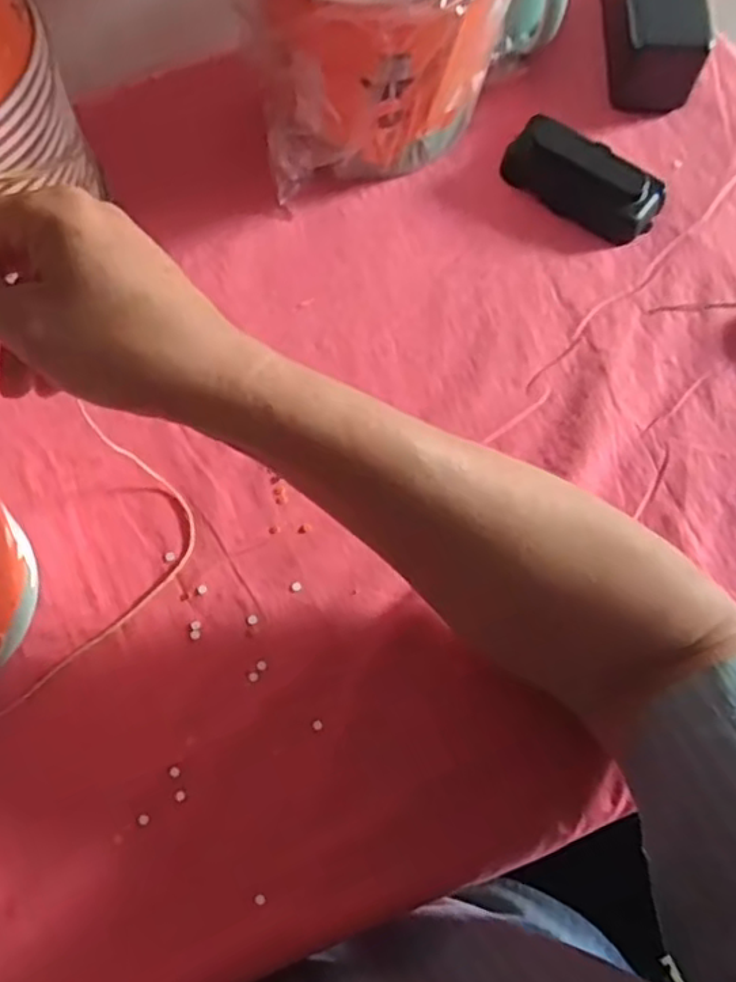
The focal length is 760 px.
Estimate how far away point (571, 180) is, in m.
0.50
